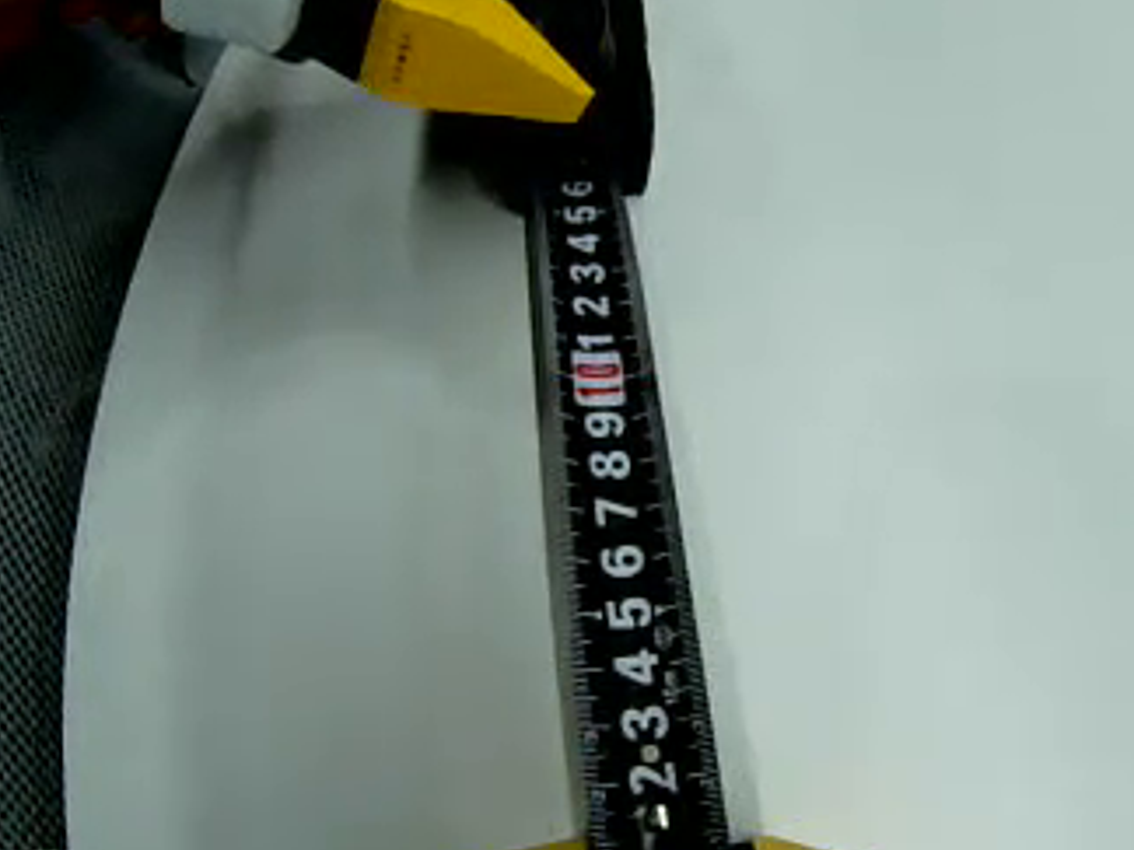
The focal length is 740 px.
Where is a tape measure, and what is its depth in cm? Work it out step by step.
Position in the image: (635, 683)
Edges: (550, 552), (682, 532)
Size in the image = sqrt((682 - 550)^2 + (552 - 532)^2) = 134 px
Physical size ≈ 2.3 cm
Distance = focal length * physical size / size in the image = 740 * 2.3 / 134 = 12.7 cm
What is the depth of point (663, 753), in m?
0.111
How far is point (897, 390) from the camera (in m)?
0.155
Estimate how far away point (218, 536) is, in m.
0.152
